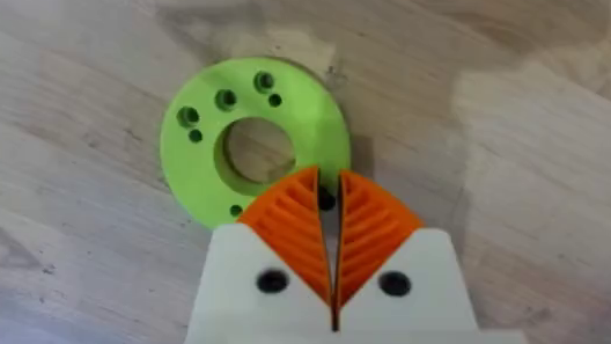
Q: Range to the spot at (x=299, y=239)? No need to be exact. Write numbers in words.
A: seventeen centimetres
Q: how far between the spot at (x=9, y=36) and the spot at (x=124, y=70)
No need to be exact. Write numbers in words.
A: five centimetres
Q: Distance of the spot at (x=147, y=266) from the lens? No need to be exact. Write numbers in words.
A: twenty-four centimetres
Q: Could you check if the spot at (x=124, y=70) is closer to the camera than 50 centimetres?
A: yes
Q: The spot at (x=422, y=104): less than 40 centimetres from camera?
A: yes
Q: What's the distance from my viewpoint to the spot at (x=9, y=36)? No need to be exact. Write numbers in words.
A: twenty-one centimetres
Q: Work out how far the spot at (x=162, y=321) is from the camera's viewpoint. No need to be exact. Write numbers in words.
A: twenty-five centimetres
